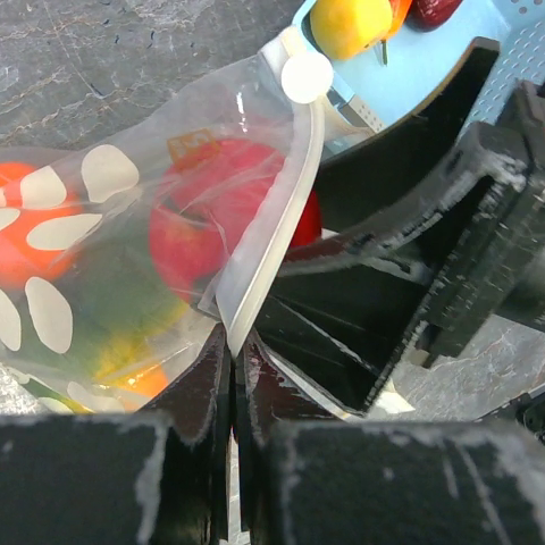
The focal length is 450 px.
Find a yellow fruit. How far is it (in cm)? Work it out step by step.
Pixel: (345, 27)
Endpoints: (311, 30), (388, 30)
Size in pixels = 388 - 311 = 77 px
Physical size: about 6.2 cm
Depth = focal length * physical size / size in pixels = 450 * 6.2 / 77 = 36.2 cm
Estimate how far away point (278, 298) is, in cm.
15.8
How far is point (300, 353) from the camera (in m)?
0.16
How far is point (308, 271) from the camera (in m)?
0.15
